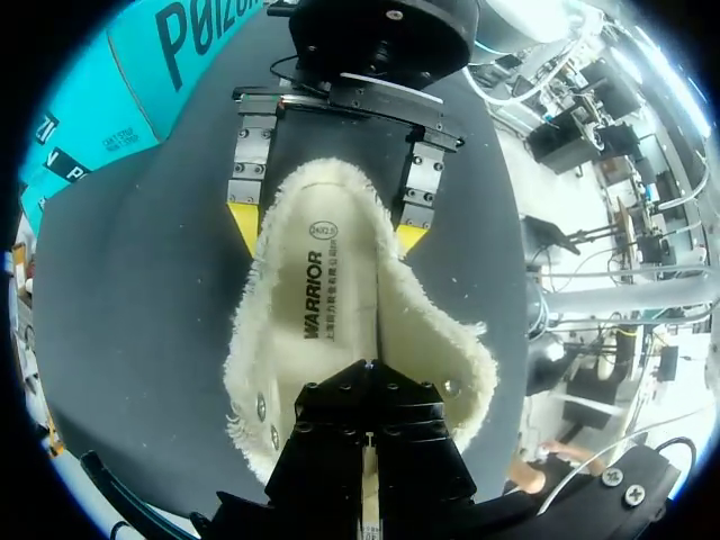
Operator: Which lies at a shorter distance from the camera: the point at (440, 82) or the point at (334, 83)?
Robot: the point at (334, 83)
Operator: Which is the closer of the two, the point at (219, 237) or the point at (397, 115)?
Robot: the point at (397, 115)
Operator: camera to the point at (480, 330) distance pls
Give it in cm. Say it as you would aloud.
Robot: twenty-one centimetres
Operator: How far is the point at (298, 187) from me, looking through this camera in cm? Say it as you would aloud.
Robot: thirteen centimetres
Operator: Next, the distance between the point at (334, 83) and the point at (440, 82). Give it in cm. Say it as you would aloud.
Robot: twenty-seven centimetres
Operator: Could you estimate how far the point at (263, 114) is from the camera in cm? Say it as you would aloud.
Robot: ten centimetres
